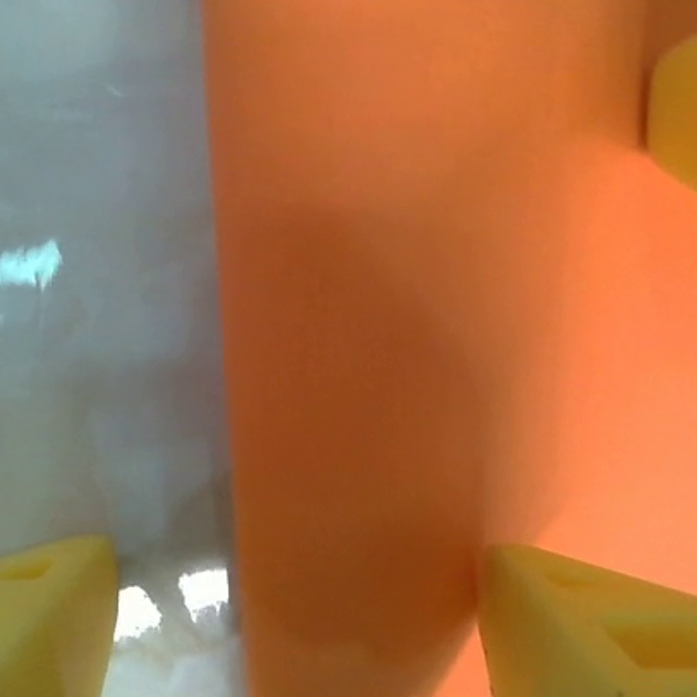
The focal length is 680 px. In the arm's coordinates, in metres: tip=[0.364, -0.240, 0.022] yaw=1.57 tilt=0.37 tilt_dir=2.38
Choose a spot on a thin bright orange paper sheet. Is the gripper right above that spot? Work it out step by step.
Thin bright orange paper sheet: at (490, 320)
Where the gripper would land: (290, 553)
Offset right in the picture ≈ 0.029 m
Offset up in the picture ≈ 0.034 m
Picture right, in the arm's axes = (cos(yaw), sin(yaw)) = (cos(1.57), sin(1.57)) = (0.001, 1.000)
Picture up, in the arm's axes = (-sin(yaw), cos(yaw)) = (-1.000, 0.001)
Move = offset right * picture right + offset up * picture up = 0.029 * (0.001, 1.000) + 0.034 * (-1.000, 0.001) = (-0.034, 0.029) m
Target = tip + move = (0.364, -0.240) + (-0.034, 0.029) = (0.330, -0.211) m
Length of the move = sqrt((-0.034)^2 + 0.029^2) = 0.045 m
Lined up (within 0.02 m)? 0.045 >= 0.02, so no
